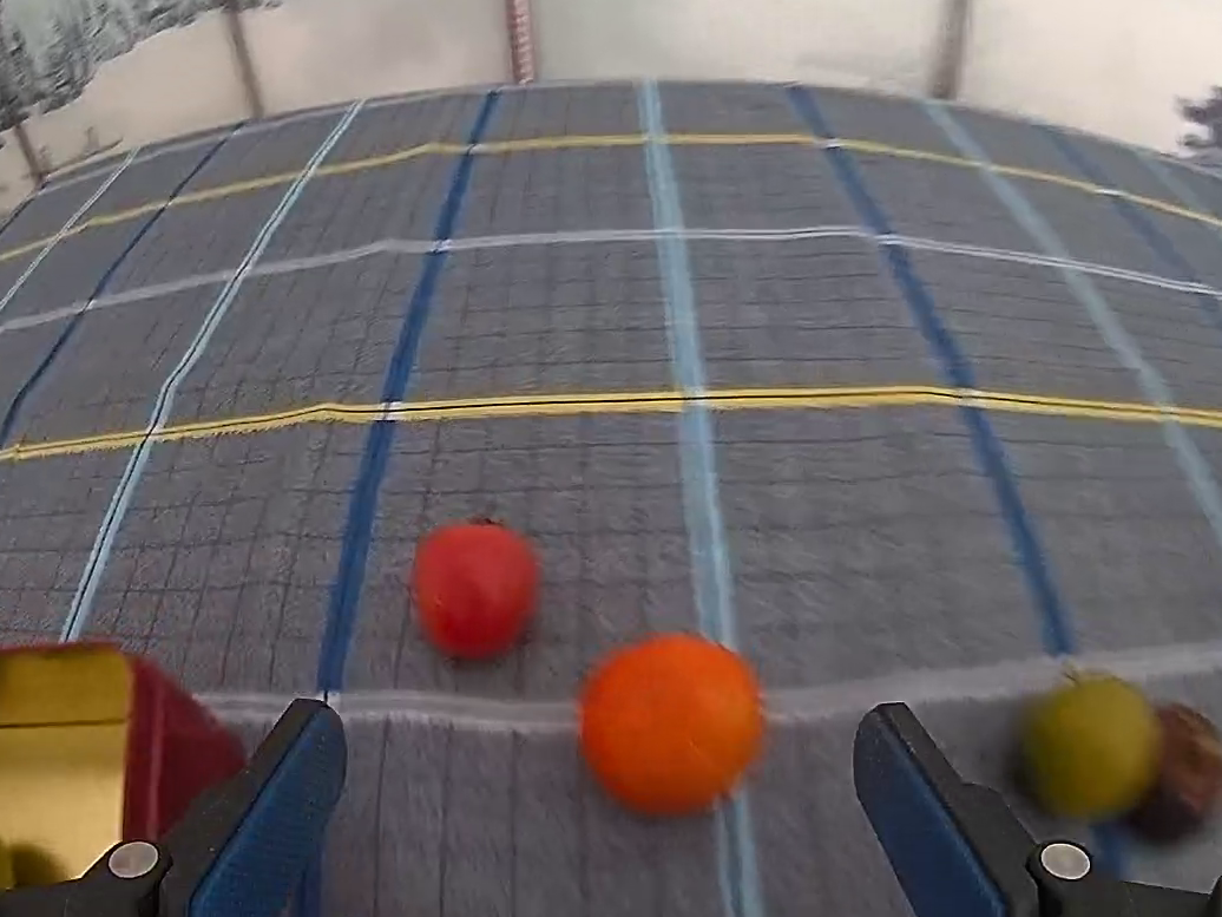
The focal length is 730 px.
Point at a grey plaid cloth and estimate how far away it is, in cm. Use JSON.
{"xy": [596, 301], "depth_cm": 27.6}
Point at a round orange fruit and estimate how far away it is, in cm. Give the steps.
Pixel: (672, 722)
Edge pixels: (578, 729), (765, 721)
Apparent span = sqrt((765 - 578)^2 + (729 - 721)^2) = 187 px
Physical span: about 4.0 cm
Depth = focal length * physical span / apparent span = 730 * 4.0 / 187 = 15.6 cm
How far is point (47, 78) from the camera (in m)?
0.776
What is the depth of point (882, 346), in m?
0.257
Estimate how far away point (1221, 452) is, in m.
0.221
